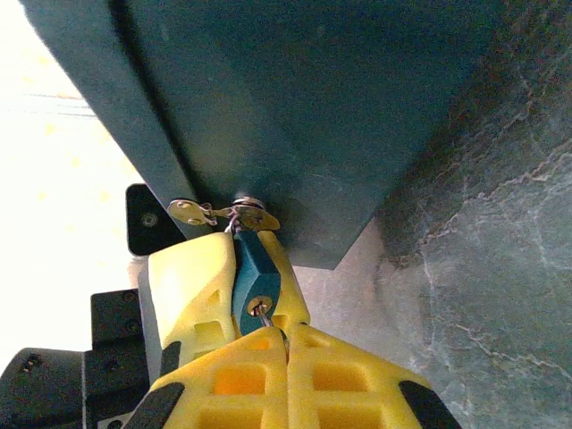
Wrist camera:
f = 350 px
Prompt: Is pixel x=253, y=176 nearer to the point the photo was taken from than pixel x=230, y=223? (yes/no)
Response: Yes

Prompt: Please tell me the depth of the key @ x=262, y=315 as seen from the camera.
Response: 11.4 centimeters from the camera.

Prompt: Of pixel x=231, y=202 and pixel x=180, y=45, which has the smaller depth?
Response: The nearer one is pixel x=180, y=45.

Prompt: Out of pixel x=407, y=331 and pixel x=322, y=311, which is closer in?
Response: Pretty sure it's pixel x=407, y=331.

